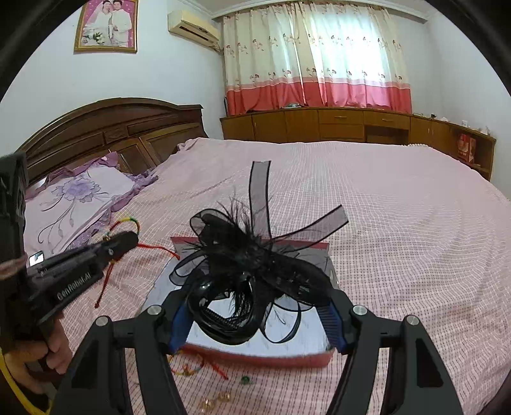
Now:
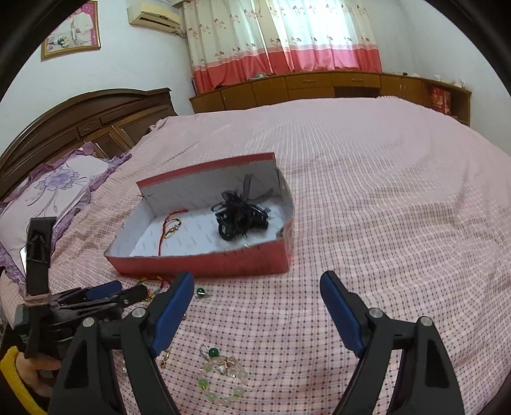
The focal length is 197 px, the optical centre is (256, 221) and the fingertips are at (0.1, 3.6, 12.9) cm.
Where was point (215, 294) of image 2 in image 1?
[259, 382]
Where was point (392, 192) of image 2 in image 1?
[425, 286]
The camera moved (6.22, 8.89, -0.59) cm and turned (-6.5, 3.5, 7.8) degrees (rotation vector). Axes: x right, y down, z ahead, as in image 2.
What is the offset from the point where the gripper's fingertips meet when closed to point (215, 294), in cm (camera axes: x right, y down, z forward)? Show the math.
Same point in image 1: (259, 382)
Lens distortion: too large to triangulate
Depth by eye ≈ 20.1 cm
Right of the camera ≈ -4.4 cm
Down from the camera ≈ 8.0 cm
From the fingertips = (right, down, depth) − fingertips = (-4.4, 8.0, 20.1) − (0.1, 3.6, 12.9) = (-4.5, 4.4, 7.2) cm
Would the fingertips close on that exact spot? no
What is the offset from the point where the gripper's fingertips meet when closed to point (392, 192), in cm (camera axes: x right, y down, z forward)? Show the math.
Same point in image 1: (425, 286)
Lens distortion: too large to triangulate
Depth by eye ≈ 25.1 cm
Right of the camera ≈ 21.2 cm
Down from the camera ≈ -4.5 cm
From the fingertips = (right, down, depth) − fingertips = (21.2, -4.5, 25.1) − (0.1, 3.6, 12.9) = (21.1, -8.1, 12.2) cm
Would the fingertips close on that exact spot? no
